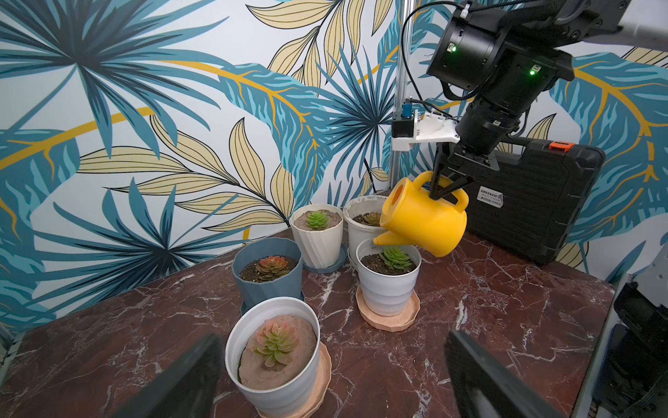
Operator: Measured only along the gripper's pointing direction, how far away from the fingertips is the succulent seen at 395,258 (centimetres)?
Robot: 32.3 centimetres
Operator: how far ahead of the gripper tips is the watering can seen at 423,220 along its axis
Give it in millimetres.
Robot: 276 millimetres
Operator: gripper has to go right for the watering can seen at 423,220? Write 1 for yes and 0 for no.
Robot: 1
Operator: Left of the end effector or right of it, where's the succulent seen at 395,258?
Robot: Right
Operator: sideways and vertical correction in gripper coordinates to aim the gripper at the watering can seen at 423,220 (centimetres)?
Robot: 14.9 centimetres right; 10.5 centimetres down
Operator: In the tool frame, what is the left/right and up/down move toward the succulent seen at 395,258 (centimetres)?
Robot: 12.7 centimetres right; 21.5 centimetres down
